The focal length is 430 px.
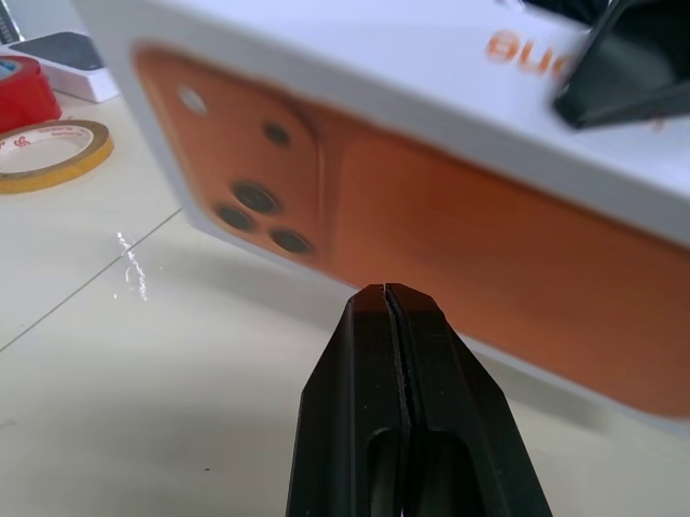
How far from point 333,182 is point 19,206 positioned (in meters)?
0.308

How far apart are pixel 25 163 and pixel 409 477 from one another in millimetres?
423

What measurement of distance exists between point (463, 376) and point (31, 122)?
0.493 metres

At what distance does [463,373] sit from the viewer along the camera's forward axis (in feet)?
0.214

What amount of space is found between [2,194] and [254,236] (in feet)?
0.941

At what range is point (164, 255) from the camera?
0.253m

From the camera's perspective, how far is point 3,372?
0.197 metres

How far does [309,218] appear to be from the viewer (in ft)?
0.403

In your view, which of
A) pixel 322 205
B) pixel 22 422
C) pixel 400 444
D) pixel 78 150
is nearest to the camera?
pixel 400 444

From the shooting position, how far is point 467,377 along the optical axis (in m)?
0.066

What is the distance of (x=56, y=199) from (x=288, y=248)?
25.4 centimetres

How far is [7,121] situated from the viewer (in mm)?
389

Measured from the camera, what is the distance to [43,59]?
1.522ft

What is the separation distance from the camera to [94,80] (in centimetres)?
44.1

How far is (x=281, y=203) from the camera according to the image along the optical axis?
125mm

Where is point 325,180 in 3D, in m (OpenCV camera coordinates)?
(-0.005, -0.020, 0.106)

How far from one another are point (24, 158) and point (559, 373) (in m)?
0.432

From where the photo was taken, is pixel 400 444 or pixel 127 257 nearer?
pixel 400 444

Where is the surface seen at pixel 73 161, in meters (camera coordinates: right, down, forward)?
(-0.215, -0.080, 0.333)

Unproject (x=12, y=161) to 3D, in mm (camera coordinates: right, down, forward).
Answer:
(-286, -87, 360)

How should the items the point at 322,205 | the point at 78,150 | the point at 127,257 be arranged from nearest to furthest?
the point at 322,205 < the point at 127,257 < the point at 78,150

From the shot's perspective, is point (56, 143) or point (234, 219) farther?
point (56, 143)

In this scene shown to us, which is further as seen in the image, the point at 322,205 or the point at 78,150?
the point at 78,150
